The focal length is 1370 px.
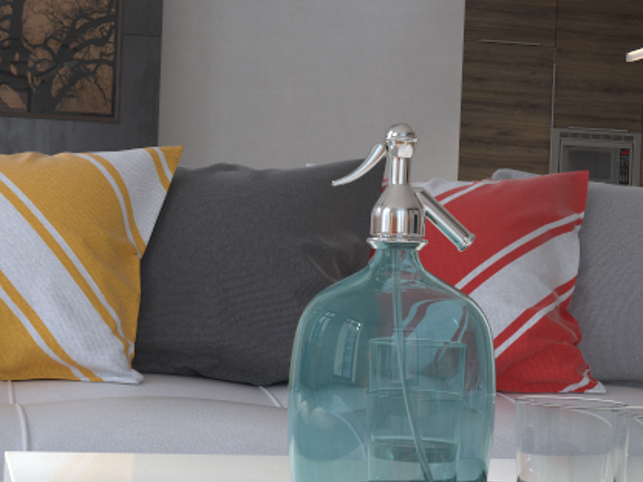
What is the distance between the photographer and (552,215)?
8.23ft

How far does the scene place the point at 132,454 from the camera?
1.21m

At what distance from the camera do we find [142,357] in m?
2.26

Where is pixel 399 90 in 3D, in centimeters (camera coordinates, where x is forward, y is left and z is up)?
(841, -47, 91)

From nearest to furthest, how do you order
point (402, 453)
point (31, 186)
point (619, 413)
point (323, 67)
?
point (402, 453), point (619, 413), point (31, 186), point (323, 67)

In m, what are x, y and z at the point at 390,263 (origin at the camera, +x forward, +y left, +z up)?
(0.86, -0.04, -0.01)

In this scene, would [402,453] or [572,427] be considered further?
[572,427]

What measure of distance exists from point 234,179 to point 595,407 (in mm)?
1516

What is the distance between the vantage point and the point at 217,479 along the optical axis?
1086 mm

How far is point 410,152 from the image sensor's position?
2.87 feet

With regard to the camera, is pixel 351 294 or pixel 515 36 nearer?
pixel 351 294

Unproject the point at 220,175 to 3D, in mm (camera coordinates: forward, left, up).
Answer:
(2421, 179, 116)

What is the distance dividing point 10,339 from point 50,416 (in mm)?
466

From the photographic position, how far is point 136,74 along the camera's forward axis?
767cm

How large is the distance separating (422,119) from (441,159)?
0.27m

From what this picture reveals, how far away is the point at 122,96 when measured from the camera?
25.1 feet

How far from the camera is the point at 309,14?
827 cm

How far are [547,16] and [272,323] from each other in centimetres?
676

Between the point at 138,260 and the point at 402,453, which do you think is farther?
the point at 138,260

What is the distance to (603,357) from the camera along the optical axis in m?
2.48

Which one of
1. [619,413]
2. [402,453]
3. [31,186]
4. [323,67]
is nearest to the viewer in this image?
[402,453]

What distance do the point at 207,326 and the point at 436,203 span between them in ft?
4.54

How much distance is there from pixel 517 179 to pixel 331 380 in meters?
1.79
